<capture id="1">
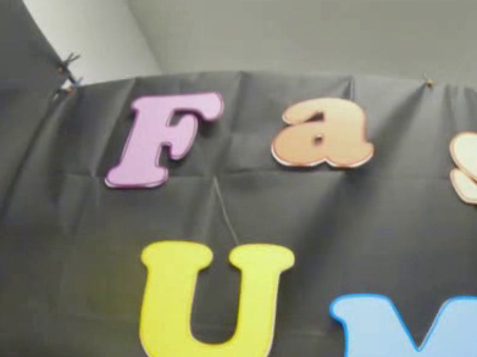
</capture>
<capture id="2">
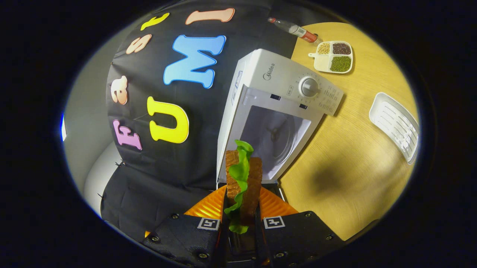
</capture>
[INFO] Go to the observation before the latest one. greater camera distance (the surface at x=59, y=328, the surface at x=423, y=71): surface at x=423, y=71
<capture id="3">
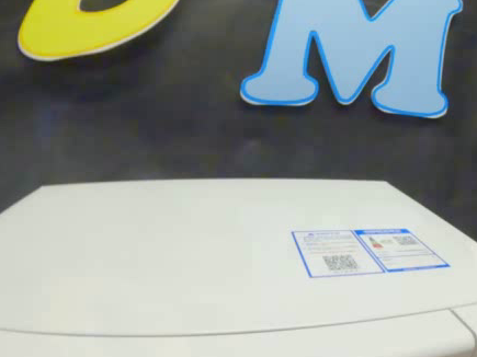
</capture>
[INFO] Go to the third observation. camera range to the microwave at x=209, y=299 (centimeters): 16
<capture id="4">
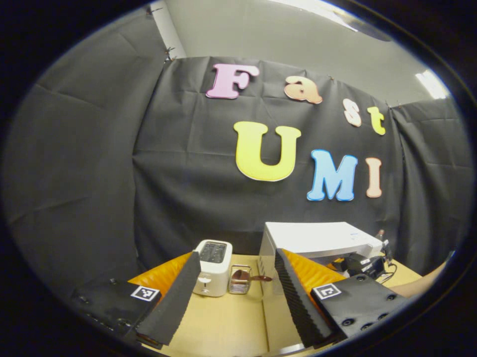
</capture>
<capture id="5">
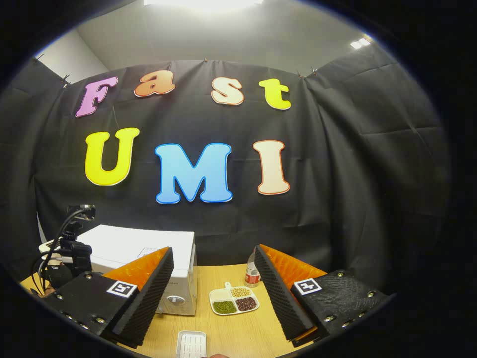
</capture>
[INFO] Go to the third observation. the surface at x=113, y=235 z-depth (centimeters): 23
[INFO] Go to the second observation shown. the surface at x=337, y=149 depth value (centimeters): 22
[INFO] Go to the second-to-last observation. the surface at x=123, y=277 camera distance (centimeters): 47
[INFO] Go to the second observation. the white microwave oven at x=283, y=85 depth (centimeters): 18
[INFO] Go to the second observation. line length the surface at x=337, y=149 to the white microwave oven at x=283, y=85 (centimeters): 23
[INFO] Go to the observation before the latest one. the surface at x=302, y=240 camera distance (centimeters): 46
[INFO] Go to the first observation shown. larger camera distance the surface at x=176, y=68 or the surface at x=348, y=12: surface at x=176, y=68
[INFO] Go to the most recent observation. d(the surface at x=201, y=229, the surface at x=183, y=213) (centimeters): 12
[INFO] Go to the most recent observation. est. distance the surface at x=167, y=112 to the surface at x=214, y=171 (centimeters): 42
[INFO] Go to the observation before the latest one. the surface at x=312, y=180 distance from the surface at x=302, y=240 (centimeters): 46
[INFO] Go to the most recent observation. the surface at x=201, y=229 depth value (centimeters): 70
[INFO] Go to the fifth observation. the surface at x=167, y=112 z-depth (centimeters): 67
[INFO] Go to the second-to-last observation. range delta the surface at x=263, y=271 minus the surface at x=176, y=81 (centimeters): -20
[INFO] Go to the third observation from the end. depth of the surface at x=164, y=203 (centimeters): 30
